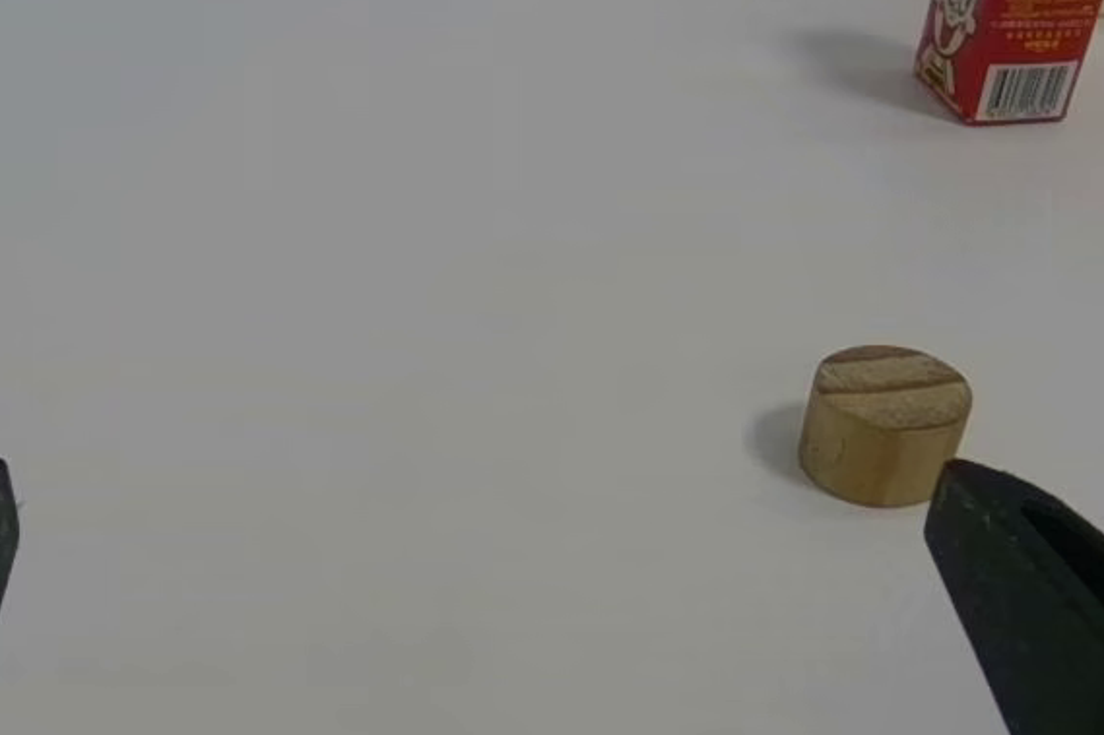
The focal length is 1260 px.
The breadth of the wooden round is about 31 millimetres.
